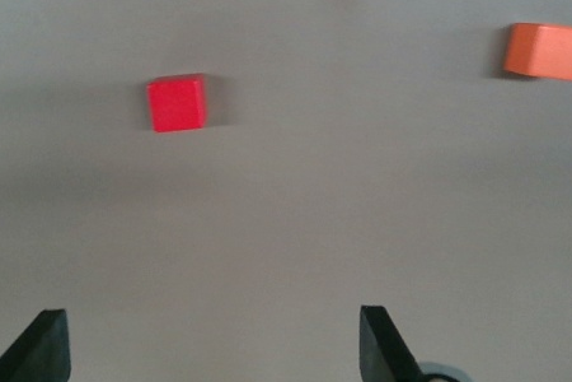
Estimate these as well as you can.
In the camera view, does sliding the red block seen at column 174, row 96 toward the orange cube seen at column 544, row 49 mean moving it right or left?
right
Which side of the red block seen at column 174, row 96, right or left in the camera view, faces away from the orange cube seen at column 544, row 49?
left
